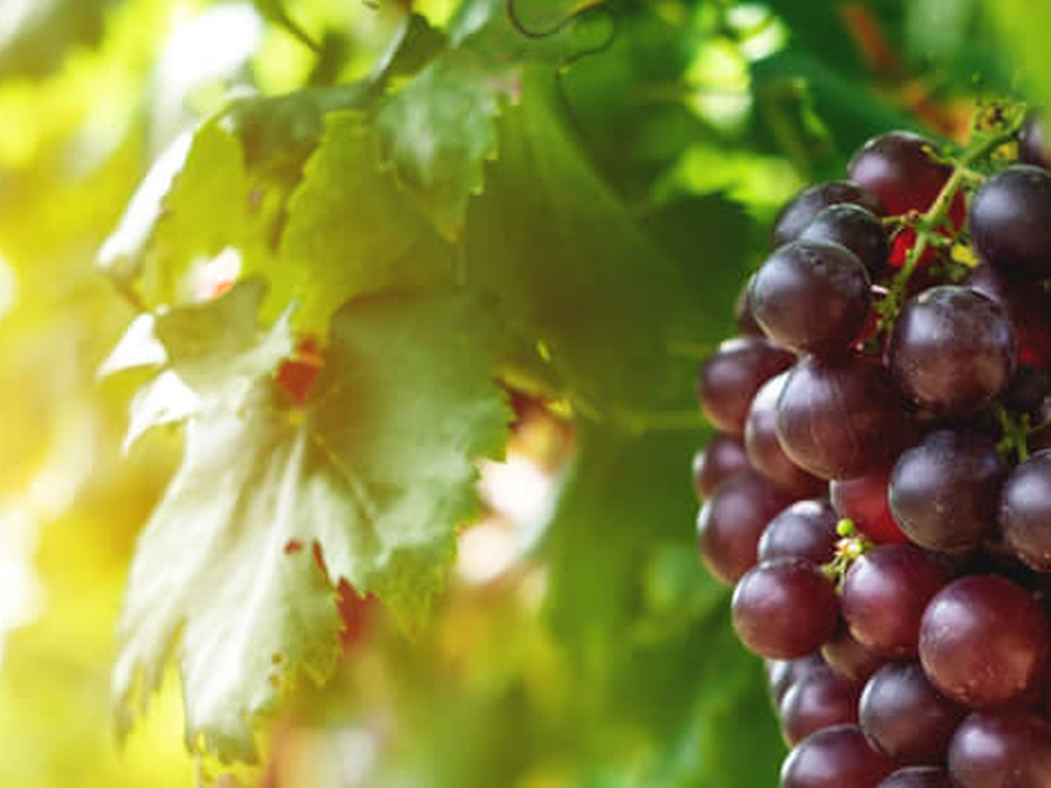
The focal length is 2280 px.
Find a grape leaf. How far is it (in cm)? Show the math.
Pixel: (302, 499)
Opposite edges: (126, 724), (445, 292)
Apparent size = √((445 − 126)² + (724 − 292)²) = 537 px
Actual size ≈ 10.2 cm
Distance = focal length × actual size ÷ apparent size = 2280 × 10.2 ÷ 537 = 43.3 cm
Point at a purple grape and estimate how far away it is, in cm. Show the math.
Pixel: (982, 640)
Opposite edges: (921, 665), (1043, 614)
Apparent size = √((1043 − 921)² + (665 − 614)²) = 132 px
Actual size ≈ 2.2 cm
Distance = focal length × actual size ÷ apparent size = 2280 × 2.2 ÷ 132 = 38.0 cm
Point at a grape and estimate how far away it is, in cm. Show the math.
Pixel: (951, 351)
Opposite edges: (930, 290), (969, 409)
Apparent size = √((969 − 930)² + (409 − 290)²) = 125 px
Actual size ≈ 2.1 cm
Distance = focal length × actual size ÷ apparent size = 2280 × 2.1 ÷ 125 = 38.3 cm
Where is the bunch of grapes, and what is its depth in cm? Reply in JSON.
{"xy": [1009, 591], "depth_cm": 38.5}
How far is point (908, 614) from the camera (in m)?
0.396
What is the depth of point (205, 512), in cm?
44.0
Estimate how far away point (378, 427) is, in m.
0.432
